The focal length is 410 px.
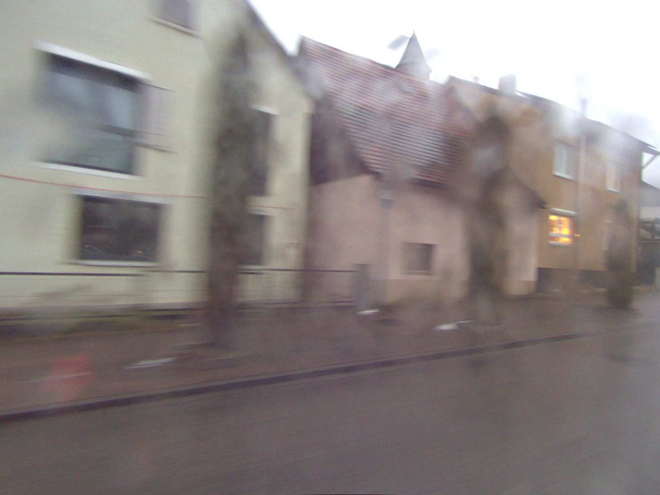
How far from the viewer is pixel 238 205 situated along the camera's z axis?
5.33 m

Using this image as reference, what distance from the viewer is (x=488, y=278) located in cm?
738

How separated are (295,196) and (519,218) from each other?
785 centimetres

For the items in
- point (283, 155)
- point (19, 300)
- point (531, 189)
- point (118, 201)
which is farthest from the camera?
point (531, 189)

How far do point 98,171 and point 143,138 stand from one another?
118 cm

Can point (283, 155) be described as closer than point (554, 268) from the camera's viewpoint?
Yes

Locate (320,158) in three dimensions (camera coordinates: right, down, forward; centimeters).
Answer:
(-30, -278, 1321)

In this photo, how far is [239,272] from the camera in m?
5.43

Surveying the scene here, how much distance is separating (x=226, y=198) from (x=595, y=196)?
1672 cm

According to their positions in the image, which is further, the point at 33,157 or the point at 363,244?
the point at 363,244

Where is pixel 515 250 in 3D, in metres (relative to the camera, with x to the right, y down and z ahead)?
(6.38, 0.09, 13.68)

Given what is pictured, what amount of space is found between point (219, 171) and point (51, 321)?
581cm

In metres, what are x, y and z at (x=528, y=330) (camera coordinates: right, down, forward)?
(3.90, 1.55, 7.75)

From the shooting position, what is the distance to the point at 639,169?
18.1m

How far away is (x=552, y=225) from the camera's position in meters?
15.0

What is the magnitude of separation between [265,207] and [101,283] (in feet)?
13.7

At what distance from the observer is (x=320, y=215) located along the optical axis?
12.6 m

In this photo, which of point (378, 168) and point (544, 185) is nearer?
point (378, 168)

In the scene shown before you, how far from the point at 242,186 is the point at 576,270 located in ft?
49.5

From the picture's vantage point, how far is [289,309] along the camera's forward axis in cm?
892

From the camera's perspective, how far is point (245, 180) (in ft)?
17.6

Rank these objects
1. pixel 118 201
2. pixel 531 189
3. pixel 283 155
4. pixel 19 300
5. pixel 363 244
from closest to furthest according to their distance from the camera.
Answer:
1. pixel 19 300
2. pixel 118 201
3. pixel 363 244
4. pixel 283 155
5. pixel 531 189

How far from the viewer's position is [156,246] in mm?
9621
